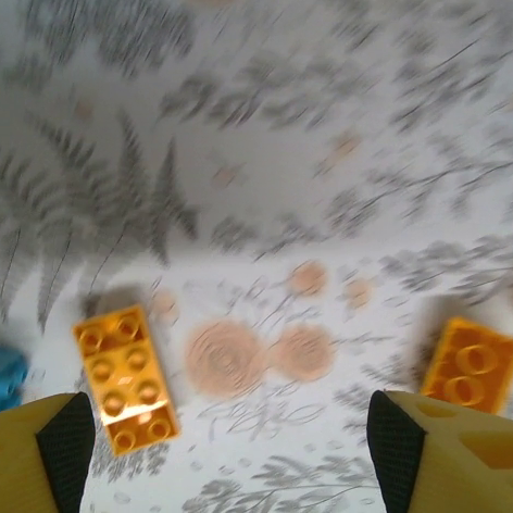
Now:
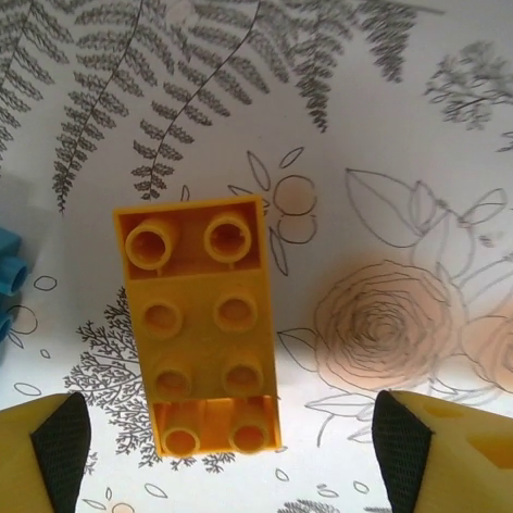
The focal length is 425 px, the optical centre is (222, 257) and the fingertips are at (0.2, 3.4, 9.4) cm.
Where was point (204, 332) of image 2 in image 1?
[125, 377]
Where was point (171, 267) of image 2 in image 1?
[102, 348]
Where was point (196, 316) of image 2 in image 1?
[119, 370]
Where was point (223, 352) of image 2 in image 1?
[137, 386]
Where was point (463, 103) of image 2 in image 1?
[230, 243]
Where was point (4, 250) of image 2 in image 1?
[16, 361]
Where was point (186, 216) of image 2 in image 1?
[106, 322]
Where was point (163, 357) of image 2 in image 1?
[107, 395]
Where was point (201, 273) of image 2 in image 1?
[117, 347]
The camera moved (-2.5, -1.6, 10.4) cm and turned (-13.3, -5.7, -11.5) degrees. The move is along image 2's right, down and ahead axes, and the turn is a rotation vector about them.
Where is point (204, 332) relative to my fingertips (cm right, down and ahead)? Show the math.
Match in image 1: (125, 377)
Lens distortion: small
Without the rotation = (125, 377) rotated by (13.3, 5.7, 11.5) degrees = (160, 258)
Parallax in y = 258 - 332 = -74 px
Pixels from centre = 258 - 257 = 1 px
Depth = (focal length · move down - pixels from centre · move ahead) / parallax = (425 · (-1.6) - 1 · 10.4) / (-74) = (-680 - 10.4) / (-74) = -690.4 / (-74) = 9.3 cm
Right of the camera = (x - centre x) · depth / focal length = (204 - 222) · 9.3 / 425 = -0.4 cm
Down from the camera = (y - centre y) · depth / focal length = (332 - 257) · 9.3 / 425 = 1.6 cm
From the fingertips = (right, down, depth) - fingertips = (-0.4, 1.6, 9.3) - (0.2, 3.4, 9.4) = (-0.6, -1.8, -0.1) cm
Between the fingers? maybe
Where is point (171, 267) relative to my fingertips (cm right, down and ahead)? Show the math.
Match in image 1: (102, 348)
Lens distortion: small
Without the rotation = (102, 348) rotated by (13.3, 5.7, 11.5) degrees = (143, 227)
Parallax in y = 227 - 267 = -40 px
Pixels from centre = 227 - 257 = -30 px
Depth = (focal length · move down - pixels from centre · move ahead) / parallax = (425 · (-1.6) - (-30) · 10.4) / (-40) = (-680 - (-312)) / (-40) = -368 / (-40) = 9.2 cm
Right of the camera = (x - centre x) · depth / focal length = (171 - 222) · 9.2 / 425 = -1.1 cm
Down from the camera = (y - centre y) · depth / focal length = (267 - 257) · 9.2 / 425 = 0.2 cm
From the fingertips = (right, down, depth) - fingertips = (-1.1, 0.2, 9.2) - (0.2, 3.4, 9.4) = (-1.3, -3.2, -0.2) cm
Between the fingers? no
